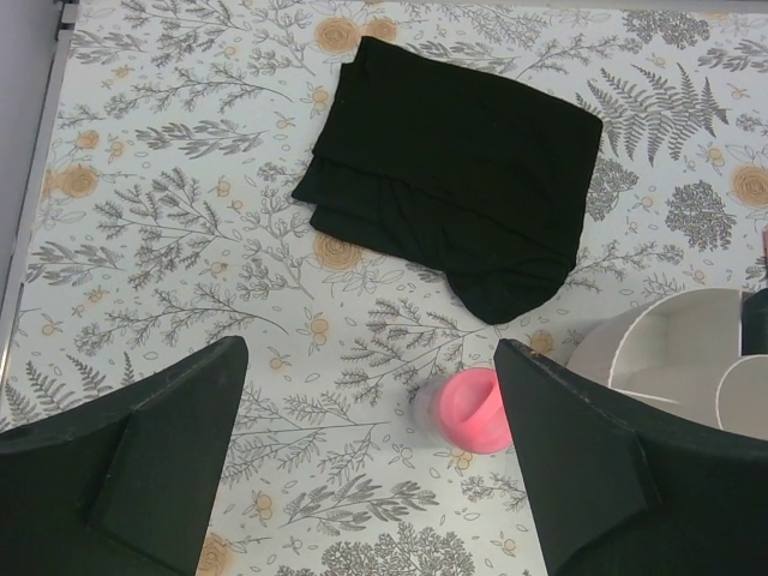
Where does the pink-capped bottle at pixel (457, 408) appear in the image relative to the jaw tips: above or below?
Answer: below
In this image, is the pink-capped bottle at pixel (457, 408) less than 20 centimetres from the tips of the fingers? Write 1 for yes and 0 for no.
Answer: 1
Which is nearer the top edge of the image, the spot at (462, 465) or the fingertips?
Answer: the fingertips
